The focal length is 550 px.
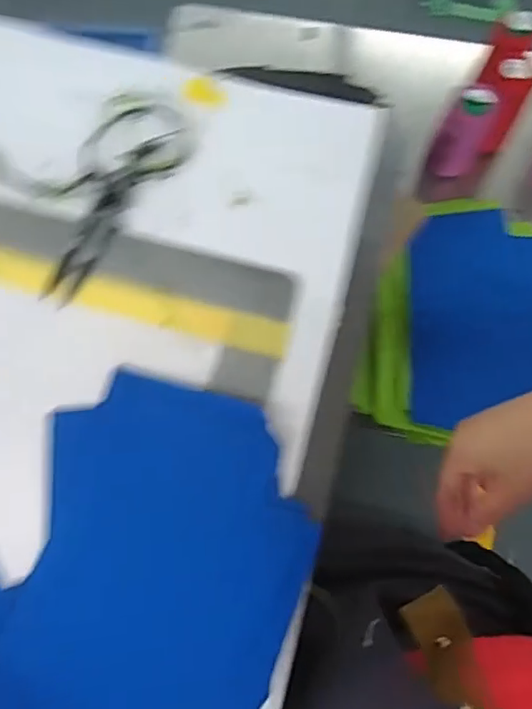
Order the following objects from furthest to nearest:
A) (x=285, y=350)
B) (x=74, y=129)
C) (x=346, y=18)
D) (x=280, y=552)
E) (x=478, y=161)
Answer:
(x=346, y=18), (x=478, y=161), (x=74, y=129), (x=285, y=350), (x=280, y=552)

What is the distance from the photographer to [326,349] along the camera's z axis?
36.5 centimetres

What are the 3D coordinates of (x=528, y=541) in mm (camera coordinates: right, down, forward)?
(356, 254, 748)

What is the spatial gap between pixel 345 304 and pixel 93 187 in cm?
19.8

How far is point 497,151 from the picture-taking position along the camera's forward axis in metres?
0.687

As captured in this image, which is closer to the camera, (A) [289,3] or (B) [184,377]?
(B) [184,377]

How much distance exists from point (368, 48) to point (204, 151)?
1.493 feet

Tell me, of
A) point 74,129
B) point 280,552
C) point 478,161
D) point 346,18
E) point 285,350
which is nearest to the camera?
point 280,552

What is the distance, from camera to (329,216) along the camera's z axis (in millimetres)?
390

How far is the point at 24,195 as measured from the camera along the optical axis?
39.0 centimetres

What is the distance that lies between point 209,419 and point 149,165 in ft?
0.627

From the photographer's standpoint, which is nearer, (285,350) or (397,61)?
(285,350)

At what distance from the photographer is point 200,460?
34.5 cm

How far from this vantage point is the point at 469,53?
0.711 m

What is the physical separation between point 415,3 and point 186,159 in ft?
4.306

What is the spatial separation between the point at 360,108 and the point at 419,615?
0.343 meters

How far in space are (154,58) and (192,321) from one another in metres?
0.218

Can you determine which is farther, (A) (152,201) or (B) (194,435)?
(A) (152,201)

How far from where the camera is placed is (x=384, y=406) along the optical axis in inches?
24.33

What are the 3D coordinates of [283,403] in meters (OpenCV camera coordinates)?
(0.011, 0.032, 0.356)

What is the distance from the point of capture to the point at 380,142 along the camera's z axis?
0.396 meters

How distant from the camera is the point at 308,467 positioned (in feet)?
1.133

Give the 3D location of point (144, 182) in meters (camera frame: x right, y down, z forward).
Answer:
(-0.088, -0.124, 0.397)
